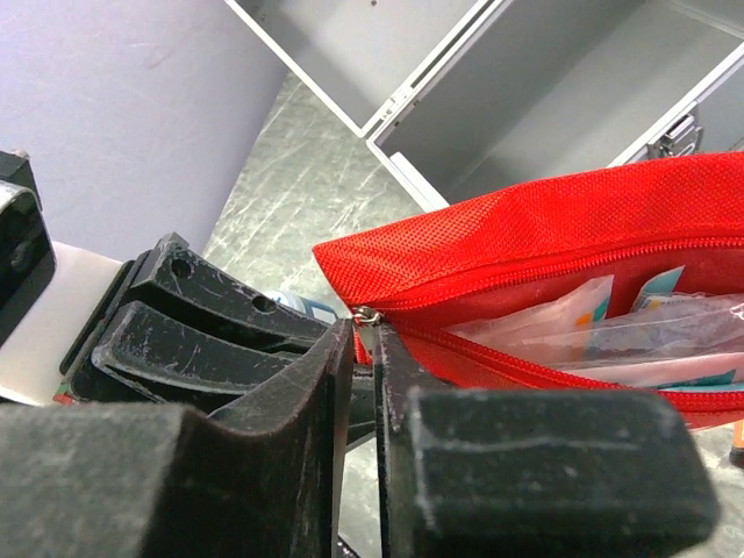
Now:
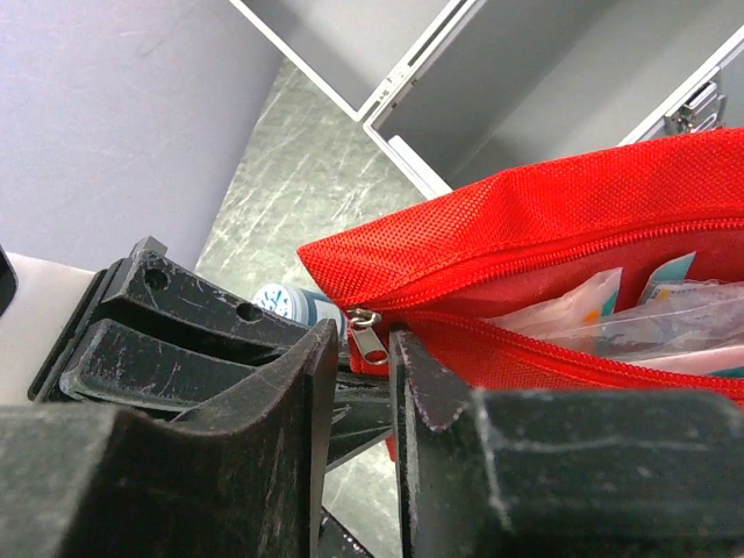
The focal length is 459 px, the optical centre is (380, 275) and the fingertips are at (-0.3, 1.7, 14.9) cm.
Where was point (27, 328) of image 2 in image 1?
[63, 306]
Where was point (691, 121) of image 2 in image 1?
[671, 149]
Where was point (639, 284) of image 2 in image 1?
[631, 293]
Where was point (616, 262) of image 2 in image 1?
[609, 271]
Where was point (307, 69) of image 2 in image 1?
[314, 86]
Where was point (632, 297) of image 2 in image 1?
[624, 305]
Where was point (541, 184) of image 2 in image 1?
[545, 199]
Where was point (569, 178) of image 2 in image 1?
[571, 194]
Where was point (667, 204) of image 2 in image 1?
[662, 222]
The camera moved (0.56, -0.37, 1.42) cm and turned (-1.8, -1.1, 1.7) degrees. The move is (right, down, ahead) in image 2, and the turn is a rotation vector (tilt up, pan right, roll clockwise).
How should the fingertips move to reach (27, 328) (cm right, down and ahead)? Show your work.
Same point in image 1: (63, 306)
Lens distortion: small
Without the rotation = (63, 306) rotated by (1.8, 1.1, -1.7) degrees = (77, 300)
Disparity in x = 77 - 27 = 50 px
Pixels from centre = 77 - 380 = -303 px
Depth = (focal length * move right - pixels from centre * move ahead) / disparity = (459 * 0.56 - (-303) * 1.42) / 50 = (257.04 - (-430.26)) / 50 = 687.3 / 50 = 13.7 cm
Right of the camera: about -10.7 cm
Down from the camera: about 1.6 cm
From the fingertips = (right, down, depth) - fingertips = (-10.7, 1.6, 13.7) - (-0.3, 1.7, 14.9) = (-10.4, -0.1, -1.2) cm
Would the fingertips close on that exact spot? no
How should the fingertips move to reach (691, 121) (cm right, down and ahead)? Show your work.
Same point in image 1: (671, 149)
Lens distortion: small
Without the rotation = (671, 149) rotated by (1.8, 1.1, -1.7) degrees = (682, 123)
Disparity in x = 682 - 691 = -9 px, too small to triangulate
Depth: about 22.2 cm
Right of the camera: about 15.2 cm
Down from the camera: about -7.6 cm
From the fingertips = (right, down, depth) - fingertips = (15.2, -7.6, 22.2) - (-0.3, 1.7, 14.9) = (15.5, -9.3, 7.3) cm
Would the fingertips close on that exact spot? no
